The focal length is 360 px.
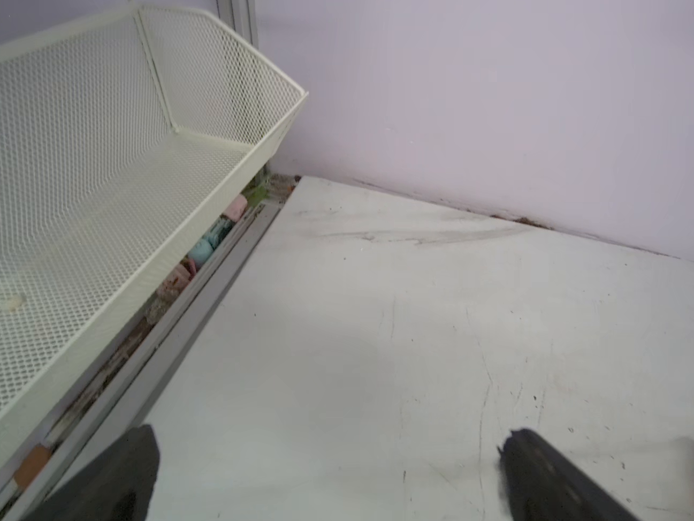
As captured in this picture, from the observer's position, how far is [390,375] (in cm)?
32.5

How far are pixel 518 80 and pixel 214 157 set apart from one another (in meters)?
0.309

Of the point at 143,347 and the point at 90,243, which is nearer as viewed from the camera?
the point at 90,243

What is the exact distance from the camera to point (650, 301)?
0.388m

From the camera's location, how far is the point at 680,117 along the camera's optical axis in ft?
1.135

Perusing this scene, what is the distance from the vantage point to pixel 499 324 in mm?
363

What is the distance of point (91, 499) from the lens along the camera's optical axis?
2.78 inches

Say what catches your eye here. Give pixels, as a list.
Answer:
- mesh rack (52, 178)

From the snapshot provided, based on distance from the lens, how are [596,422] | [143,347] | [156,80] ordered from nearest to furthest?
[156,80] → [596,422] → [143,347]

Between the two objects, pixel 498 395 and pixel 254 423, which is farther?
pixel 498 395

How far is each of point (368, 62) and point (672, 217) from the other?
0.371 metres

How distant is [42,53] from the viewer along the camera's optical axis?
20.9 cm

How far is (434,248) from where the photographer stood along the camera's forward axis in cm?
42.9

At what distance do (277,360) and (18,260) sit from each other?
19.8 centimetres

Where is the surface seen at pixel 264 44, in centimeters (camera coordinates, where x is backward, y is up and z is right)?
(-42.5, 24.6, -10.1)

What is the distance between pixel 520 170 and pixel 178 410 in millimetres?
422

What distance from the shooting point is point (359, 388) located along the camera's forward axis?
31.6 centimetres

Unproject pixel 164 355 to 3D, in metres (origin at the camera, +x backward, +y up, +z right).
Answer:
(-0.334, -0.082, -0.171)
